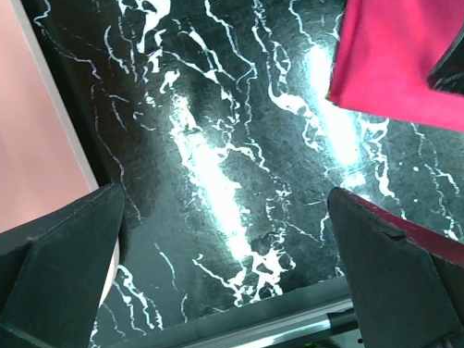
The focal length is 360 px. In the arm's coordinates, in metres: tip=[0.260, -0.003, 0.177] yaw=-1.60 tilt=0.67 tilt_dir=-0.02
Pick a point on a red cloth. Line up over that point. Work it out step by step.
Red cloth: pixel (405, 16)
Spot straight below the gripper: (229, 133)
Offset right in the image: about 0.135 m
Offset up in the image: about 0.097 m
Image right, in the arm's axes = (cos(yaw), sin(yaw)) = (cos(-1.60), sin(-1.60)) = (-0.029, -1.000)
Image up, in the arm's axes = (-sin(yaw), cos(yaw)) = (1.000, -0.029)
Move = offset right * image right + offset up * image up = 0.135 * (-0.029, -1.000) + 0.097 * (1.000, -0.029) = (0.093, -0.138) m
Target = tip + move = (0.260, -0.003) + (0.093, -0.138) = (0.353, -0.141) m
Length of the move = sqrt(0.093^2 + (-0.138)^2) = 0.166 m
Lined up before moving (within 0.02 m)? 0.166 >= 0.02, so no
